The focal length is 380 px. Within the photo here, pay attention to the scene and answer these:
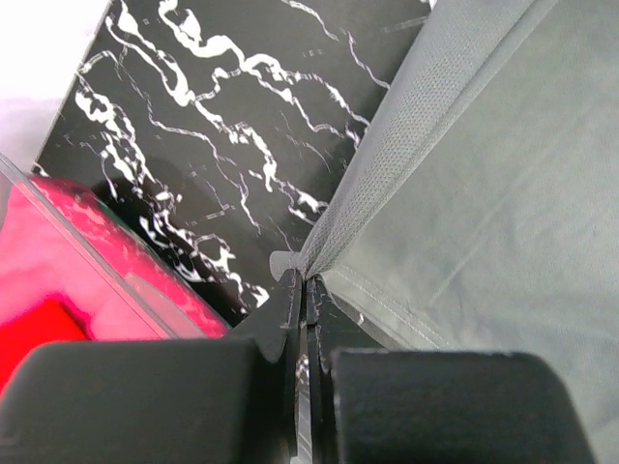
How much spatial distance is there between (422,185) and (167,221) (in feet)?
0.695

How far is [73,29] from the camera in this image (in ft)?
0.994

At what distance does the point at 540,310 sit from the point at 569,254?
0.133ft

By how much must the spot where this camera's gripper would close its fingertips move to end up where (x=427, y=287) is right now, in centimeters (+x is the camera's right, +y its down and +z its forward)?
(8.4, 1.7, 11.7)

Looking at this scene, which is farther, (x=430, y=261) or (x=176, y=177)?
(x=176, y=177)

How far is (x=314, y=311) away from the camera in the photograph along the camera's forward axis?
0.336ft

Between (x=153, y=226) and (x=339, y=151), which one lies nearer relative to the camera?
(x=339, y=151)

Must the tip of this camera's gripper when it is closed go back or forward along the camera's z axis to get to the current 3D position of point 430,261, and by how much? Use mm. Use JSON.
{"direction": "forward", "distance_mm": 113}

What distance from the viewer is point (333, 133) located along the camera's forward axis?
0.271m

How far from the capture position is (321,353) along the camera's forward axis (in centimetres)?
7.4

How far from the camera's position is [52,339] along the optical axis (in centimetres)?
29.4

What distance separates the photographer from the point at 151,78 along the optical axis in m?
0.310

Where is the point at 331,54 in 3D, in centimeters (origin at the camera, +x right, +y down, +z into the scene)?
(1.4, -12.7, 26.3)

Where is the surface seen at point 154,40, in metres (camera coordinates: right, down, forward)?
(-0.127, -0.159, 0.304)

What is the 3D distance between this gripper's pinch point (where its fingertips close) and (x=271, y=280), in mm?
158

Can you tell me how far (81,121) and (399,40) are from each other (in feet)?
0.927

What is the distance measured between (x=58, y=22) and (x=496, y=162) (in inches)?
13.41

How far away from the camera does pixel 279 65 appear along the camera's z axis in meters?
0.275

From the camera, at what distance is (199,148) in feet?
1.002

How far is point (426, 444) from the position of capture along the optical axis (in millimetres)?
29

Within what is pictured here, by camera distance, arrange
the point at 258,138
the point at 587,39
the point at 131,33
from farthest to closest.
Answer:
the point at 131,33
the point at 258,138
the point at 587,39

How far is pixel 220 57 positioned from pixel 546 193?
0.250m

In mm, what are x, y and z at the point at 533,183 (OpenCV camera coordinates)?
(140, -33, 236)

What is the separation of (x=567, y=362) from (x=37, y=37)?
0.446 metres

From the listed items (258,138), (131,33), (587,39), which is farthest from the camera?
(131,33)

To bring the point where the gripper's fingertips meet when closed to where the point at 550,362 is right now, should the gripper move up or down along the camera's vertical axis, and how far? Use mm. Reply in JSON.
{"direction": "down", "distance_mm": 65}

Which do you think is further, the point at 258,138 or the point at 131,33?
the point at 131,33
